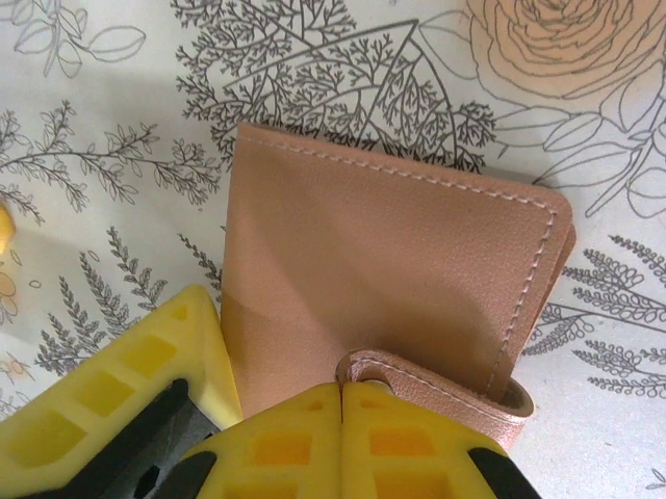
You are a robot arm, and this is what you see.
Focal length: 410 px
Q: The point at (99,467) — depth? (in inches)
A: Depth: 2.6 in.
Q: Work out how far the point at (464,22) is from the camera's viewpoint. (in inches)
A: Estimated at 3.2 in.
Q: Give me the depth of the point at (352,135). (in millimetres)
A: About 97 mm.
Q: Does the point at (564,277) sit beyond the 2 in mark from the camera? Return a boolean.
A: True
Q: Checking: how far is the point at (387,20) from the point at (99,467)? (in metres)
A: I'd say 0.101 m.
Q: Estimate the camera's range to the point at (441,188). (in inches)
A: Depth: 3.3 in.
